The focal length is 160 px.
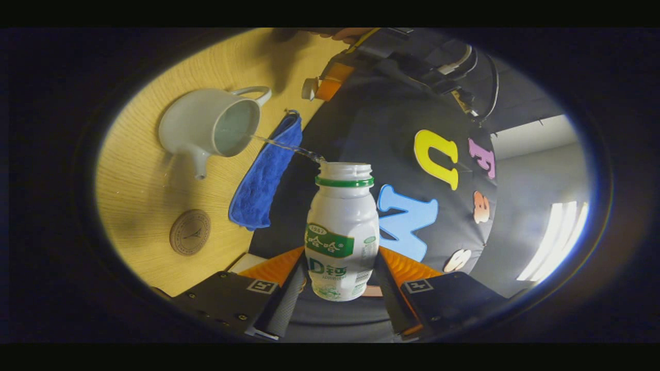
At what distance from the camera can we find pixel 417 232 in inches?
20.80

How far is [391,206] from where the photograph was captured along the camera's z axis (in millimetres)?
527

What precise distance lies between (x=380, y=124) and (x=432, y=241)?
1.934 feet

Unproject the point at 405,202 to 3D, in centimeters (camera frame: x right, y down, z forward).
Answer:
(27.5, 1.8, 52.9)

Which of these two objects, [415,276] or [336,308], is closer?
[415,276]

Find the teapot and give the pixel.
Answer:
(209, 128)

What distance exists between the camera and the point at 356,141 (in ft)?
1.736

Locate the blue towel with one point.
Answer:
(266, 175)

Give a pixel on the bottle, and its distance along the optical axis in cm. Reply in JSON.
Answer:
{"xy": [341, 232], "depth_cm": 9.8}

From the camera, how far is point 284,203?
48.0 cm

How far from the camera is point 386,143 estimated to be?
0.530 meters

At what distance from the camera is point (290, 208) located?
48.1 cm

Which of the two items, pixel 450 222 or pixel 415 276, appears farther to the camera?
pixel 450 222

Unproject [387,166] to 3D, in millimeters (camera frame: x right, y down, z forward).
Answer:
(207, -131, 530)

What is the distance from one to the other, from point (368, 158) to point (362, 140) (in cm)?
8.4

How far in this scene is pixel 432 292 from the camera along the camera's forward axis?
53mm

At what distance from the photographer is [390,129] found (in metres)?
0.529

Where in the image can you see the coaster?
(190, 232)

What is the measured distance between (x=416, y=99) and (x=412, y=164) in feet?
1.417

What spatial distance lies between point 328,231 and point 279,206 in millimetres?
410

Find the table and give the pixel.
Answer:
(139, 206)
